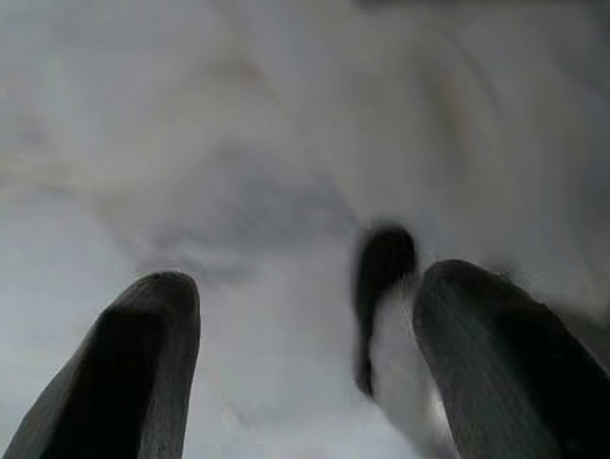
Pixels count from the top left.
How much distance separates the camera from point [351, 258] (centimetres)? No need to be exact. About 62 cm.
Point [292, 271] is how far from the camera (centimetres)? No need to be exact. The camera is 62 cm from point [292, 271].
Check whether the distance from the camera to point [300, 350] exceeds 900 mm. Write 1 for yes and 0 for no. 0
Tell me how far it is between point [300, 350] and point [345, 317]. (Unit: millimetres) My estimate is 63 mm.
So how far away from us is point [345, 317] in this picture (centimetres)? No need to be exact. Roughly 62 cm.
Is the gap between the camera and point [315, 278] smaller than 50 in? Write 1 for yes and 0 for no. 1
